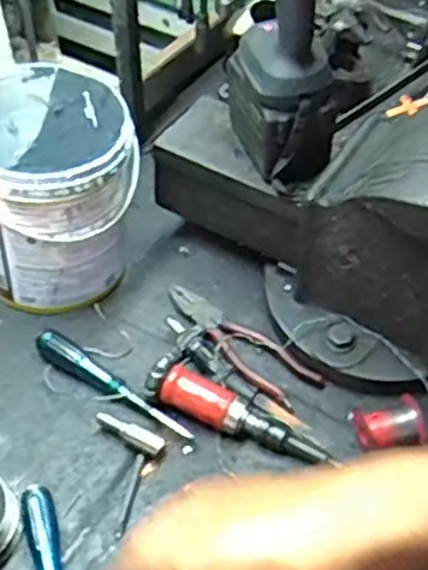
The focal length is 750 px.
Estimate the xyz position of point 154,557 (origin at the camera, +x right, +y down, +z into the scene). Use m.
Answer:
(-0.024, 0.109, 0.314)

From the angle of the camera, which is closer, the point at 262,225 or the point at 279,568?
the point at 279,568

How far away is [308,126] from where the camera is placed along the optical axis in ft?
2.258

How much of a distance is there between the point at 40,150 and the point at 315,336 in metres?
0.385

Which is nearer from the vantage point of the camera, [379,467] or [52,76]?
[379,467]

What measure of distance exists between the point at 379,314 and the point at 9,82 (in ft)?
1.461

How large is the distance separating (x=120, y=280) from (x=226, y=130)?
207 mm

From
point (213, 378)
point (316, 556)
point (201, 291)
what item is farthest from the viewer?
point (201, 291)

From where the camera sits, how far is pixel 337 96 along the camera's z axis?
40.59 inches

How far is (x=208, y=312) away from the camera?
2.709 ft

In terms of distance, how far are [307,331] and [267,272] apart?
97mm

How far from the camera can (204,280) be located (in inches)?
34.07

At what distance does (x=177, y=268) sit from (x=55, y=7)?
2.913 ft

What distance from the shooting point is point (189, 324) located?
2.672 ft

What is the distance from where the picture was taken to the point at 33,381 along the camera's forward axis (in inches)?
30.73

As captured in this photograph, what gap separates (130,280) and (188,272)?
6.6 cm

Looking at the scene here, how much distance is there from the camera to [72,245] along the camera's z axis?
2.466 feet

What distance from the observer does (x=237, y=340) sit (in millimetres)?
807

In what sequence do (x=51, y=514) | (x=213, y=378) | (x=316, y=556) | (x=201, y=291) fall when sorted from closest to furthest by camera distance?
(x=316, y=556) < (x=51, y=514) < (x=213, y=378) < (x=201, y=291)

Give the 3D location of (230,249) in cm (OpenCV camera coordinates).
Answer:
(2.0, -4.2, 89.3)

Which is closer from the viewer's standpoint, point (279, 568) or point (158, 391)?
point (279, 568)

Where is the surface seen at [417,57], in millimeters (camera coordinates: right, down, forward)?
(305, -342, 1095)

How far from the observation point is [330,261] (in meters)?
0.736
